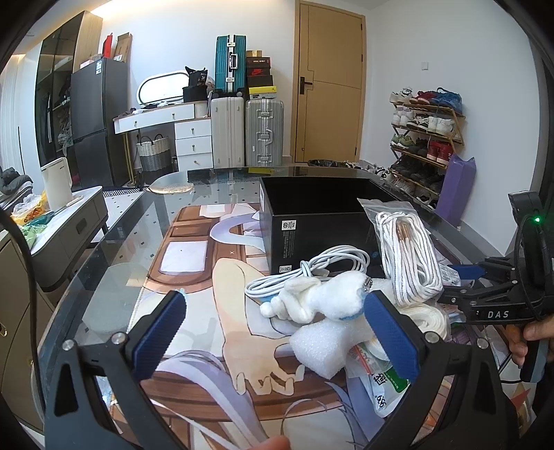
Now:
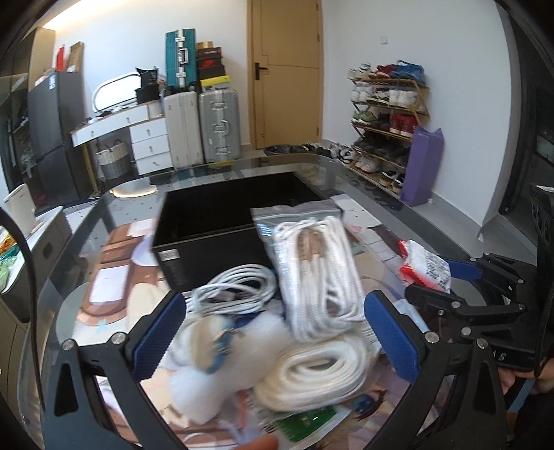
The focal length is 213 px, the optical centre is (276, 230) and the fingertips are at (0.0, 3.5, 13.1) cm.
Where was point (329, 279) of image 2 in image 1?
[417, 257]
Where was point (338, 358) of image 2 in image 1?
[424, 319]
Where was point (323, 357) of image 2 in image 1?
[414, 318]
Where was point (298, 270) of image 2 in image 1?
[398, 247]
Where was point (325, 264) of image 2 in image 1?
[414, 246]
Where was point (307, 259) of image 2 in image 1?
[402, 240]
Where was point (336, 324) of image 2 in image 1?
[424, 291]
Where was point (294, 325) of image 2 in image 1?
[396, 289]
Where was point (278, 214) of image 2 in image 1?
[377, 205]
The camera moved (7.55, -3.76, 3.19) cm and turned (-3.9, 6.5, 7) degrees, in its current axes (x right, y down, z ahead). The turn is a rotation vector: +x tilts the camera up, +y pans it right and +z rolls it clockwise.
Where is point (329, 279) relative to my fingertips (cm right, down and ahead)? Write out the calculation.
Same point in image 1: (417, 257)
Lens distortion: too large to triangulate
Depth by eye ~ 15.0 cm
Right of the camera ~ 3.9 cm
Down from the camera ~ 3.6 cm
Offset = (right, down, depth) - fingertips = (3.9, 3.6, 15.0) - (0.0, 3.5, 13.1) = (3.9, 0.1, 1.9) cm
Would closing now pinch that exact spot? no
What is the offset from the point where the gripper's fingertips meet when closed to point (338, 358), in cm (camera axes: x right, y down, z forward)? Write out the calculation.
Same point in image 1: (424, 319)
Lens distortion: noticeable, but triangulation still works here
With the camera's turn undone = (424, 319) rotated by (3.9, -6.5, -7) degrees = (396, 282)
Disparity in y = 282 - 358 = -76 px
Pixels from centre = 282 - 230 = 52 px
Depth = (focal length * move down - pixels from centre * move ahead) / disparity = (213 * (-3.76) - 52 * 3.19) / (-76) = (-800.88 - 165.88) / (-76) = -966.76 / (-76) = 12.7 cm
Right of the camera ~ 4.4 cm
Down from the camera ~ 9.1 cm
Offset = (right, down, depth) - fingertips = (4.4, 9.1, 12.7) - (0.0, 3.5, 13.1) = (4.4, 5.6, -0.4) cm
Would closing now pinch that exact spot? no
